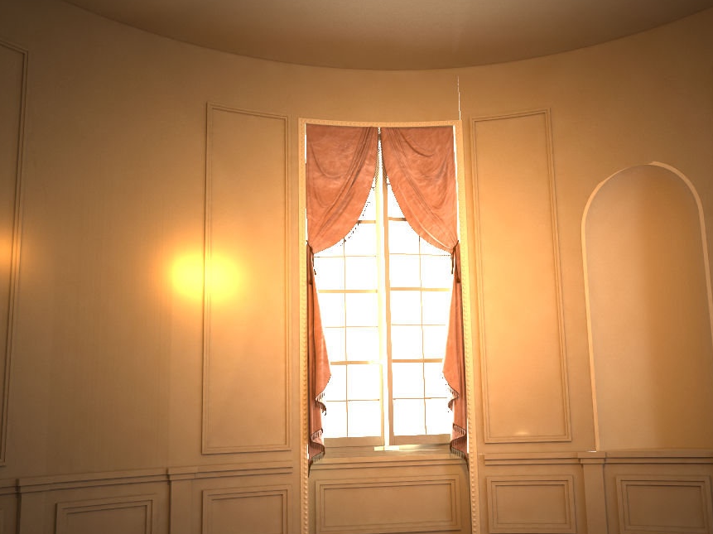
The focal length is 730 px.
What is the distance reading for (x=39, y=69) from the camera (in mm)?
5386

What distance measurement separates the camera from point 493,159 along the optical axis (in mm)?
6338

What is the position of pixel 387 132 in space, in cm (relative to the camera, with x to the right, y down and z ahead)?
(28, -119, 653)

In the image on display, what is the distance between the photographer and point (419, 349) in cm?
626

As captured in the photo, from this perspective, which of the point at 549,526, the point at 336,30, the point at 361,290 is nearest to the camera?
the point at 549,526

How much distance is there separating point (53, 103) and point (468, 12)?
123 inches

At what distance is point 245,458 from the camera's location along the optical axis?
5.71 metres

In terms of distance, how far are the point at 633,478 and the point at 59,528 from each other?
4.08 meters

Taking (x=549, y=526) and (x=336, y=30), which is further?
(x=336, y=30)

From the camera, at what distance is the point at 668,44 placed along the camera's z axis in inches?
228

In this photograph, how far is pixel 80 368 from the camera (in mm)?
5218

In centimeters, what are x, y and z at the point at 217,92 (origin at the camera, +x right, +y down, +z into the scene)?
(-114, -143, 623)

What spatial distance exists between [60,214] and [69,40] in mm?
1308

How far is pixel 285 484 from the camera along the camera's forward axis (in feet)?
18.9

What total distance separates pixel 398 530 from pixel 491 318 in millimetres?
1916

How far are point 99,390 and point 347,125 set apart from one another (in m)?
2.98

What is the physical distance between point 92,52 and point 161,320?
206cm

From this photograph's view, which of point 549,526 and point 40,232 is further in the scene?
point 549,526

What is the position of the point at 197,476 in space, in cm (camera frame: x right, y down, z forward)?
(-118, 156, 551)

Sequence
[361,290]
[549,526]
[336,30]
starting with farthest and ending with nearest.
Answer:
[361,290] → [336,30] → [549,526]

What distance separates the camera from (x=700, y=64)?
5593mm

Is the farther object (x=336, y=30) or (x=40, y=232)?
(x=336, y=30)

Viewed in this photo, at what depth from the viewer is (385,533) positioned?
5.99 m
